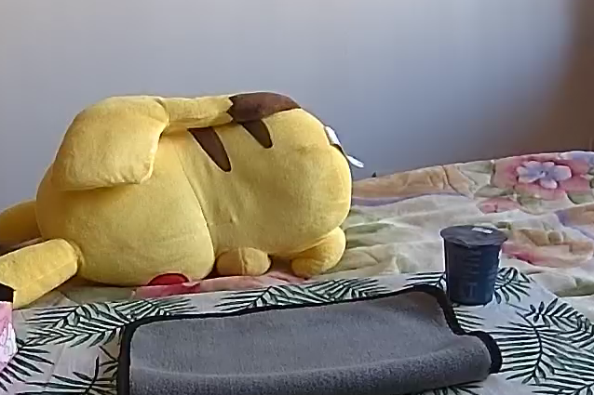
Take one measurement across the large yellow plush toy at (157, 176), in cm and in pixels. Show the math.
Physical span ≈ 21.3 cm
Edges: (149, 96), (167, 274)
Span in the image = √((167 - 149)² + (274 - 96)²) = 179 px
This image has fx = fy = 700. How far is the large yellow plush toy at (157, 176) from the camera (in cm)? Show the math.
Depth = focal length · physical span / span in the image = 700 · 21.3 / 179 = 83.3 cm
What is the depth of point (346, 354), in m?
0.54
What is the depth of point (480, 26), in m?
1.76
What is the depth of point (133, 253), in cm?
77.3
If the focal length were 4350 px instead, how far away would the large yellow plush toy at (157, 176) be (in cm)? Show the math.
Depth = focal length · physical span / span in the image = 4350 · 21.3 / 179 = 517.6 cm
